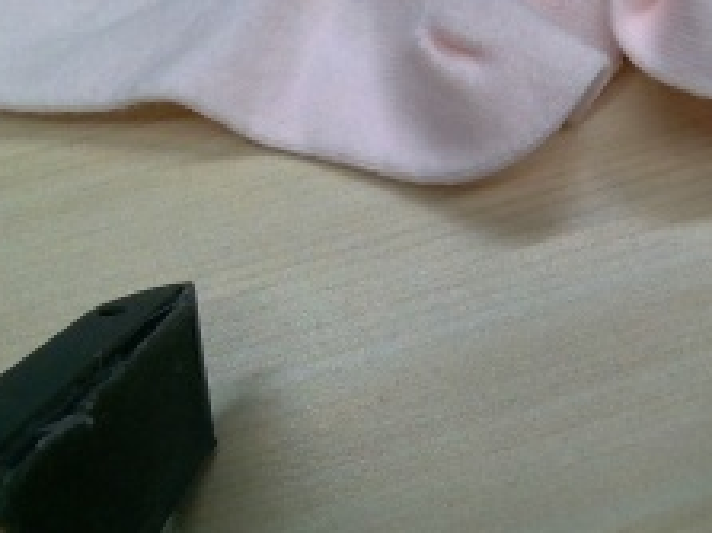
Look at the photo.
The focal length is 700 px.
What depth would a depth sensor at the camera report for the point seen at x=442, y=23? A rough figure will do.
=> 105mm.
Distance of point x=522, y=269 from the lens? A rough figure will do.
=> 104mm.
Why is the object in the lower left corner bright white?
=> It isn't white; it's black.
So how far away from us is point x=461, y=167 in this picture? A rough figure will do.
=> 105mm.
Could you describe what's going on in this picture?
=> Pale pink fabric lies along the top of a light, wood-grained surface, with a bit more of it at the upper right. A black, angular object, probably part of the gripper, pokes in from the lower left. The surface between them is empty.
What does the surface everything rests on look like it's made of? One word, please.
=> Wood
